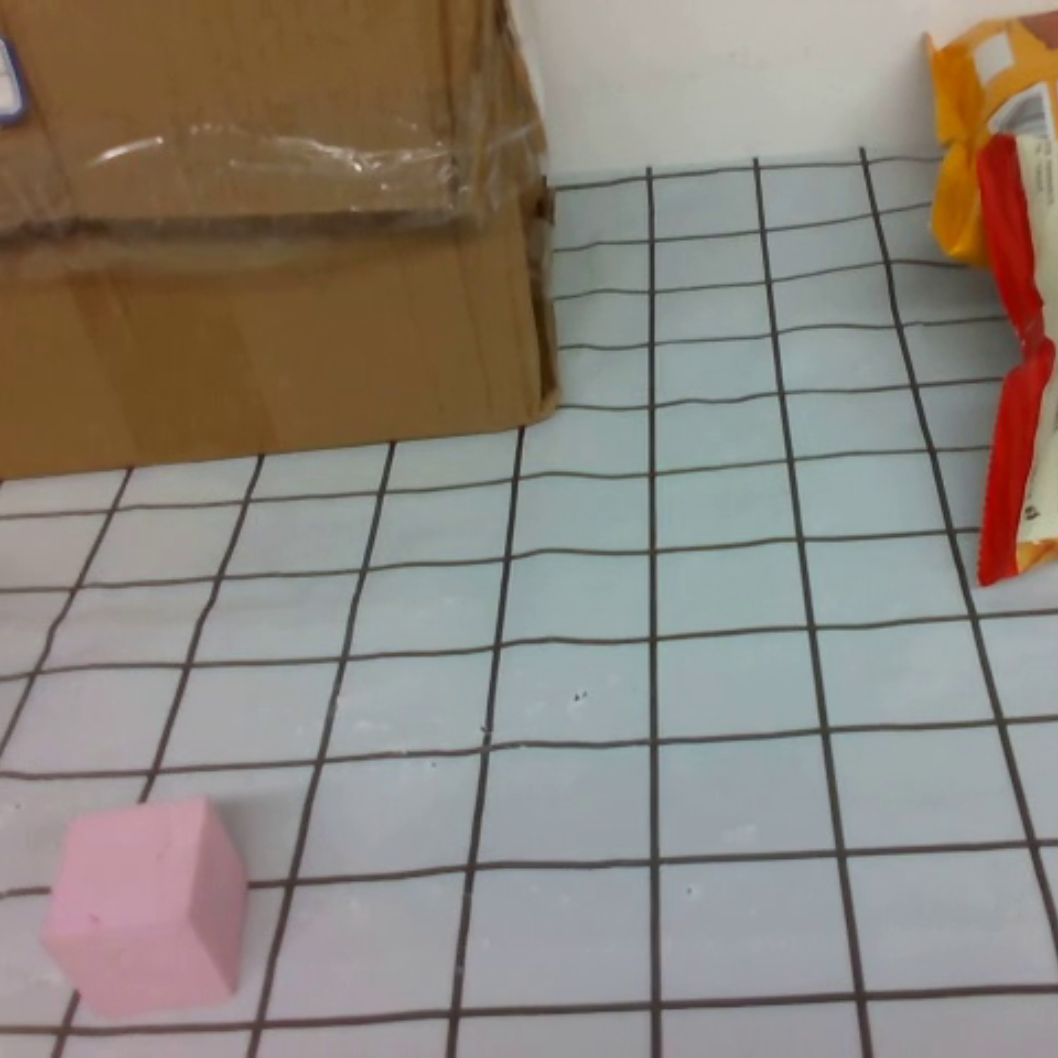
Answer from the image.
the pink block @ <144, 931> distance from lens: 32 cm
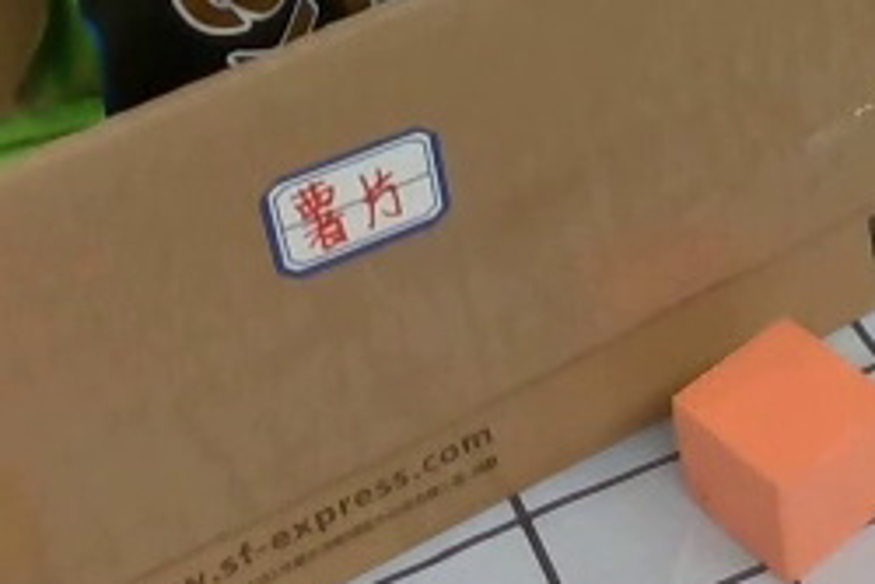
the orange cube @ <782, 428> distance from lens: 47 cm
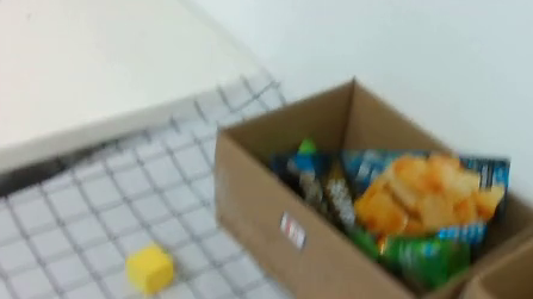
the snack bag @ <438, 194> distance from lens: 71 cm
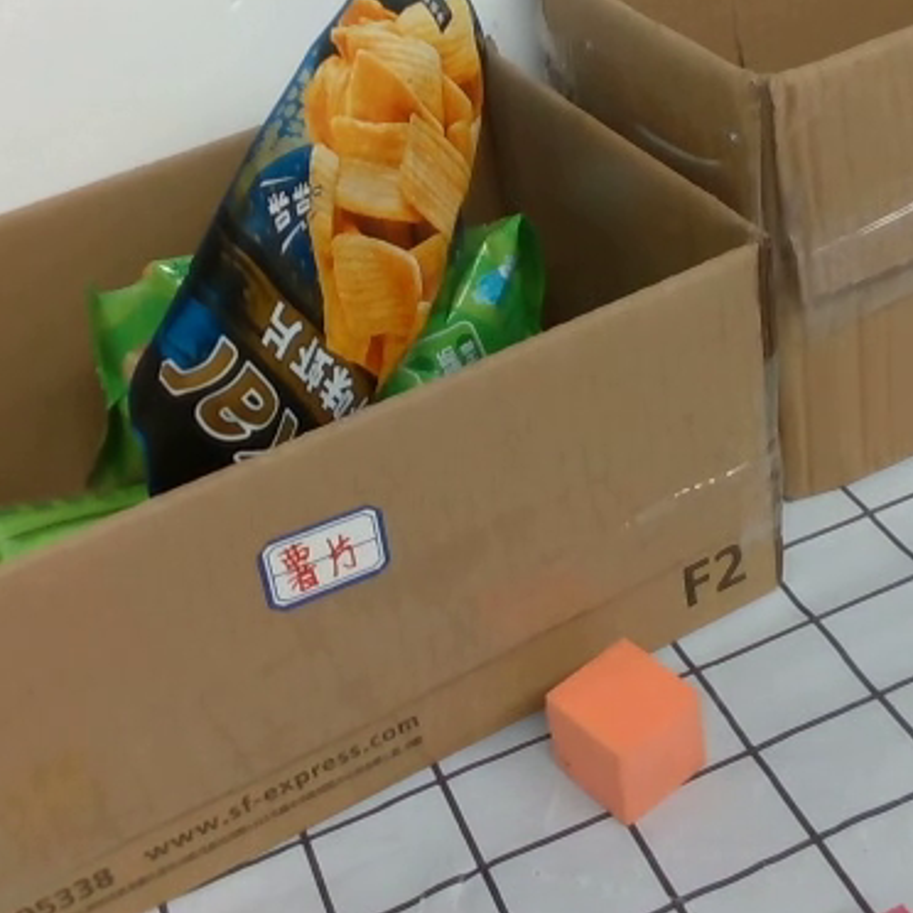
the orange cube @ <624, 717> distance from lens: 47 cm
